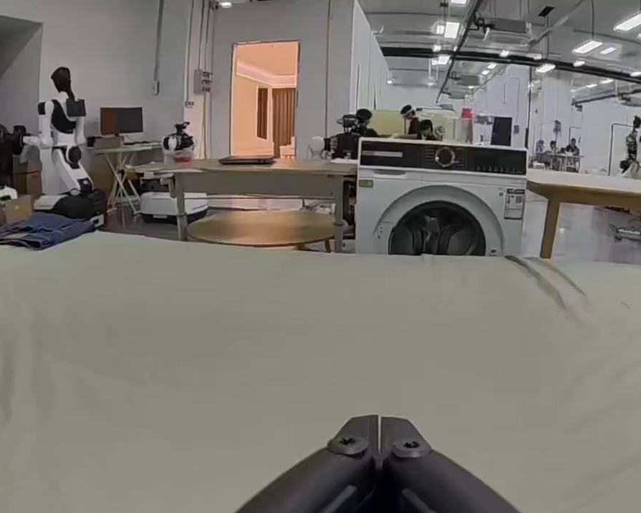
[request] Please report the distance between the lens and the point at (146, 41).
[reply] Approx. 548.8 cm.
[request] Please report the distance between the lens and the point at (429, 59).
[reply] Approx. 720.1 cm.
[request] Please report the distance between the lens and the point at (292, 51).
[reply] Approx. 610.9 cm.
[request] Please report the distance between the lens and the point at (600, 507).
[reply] Approx. 24.4 cm.
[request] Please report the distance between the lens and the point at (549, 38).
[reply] Approx. 664.6 cm.
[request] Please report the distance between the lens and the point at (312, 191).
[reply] Approx. 160.6 cm.
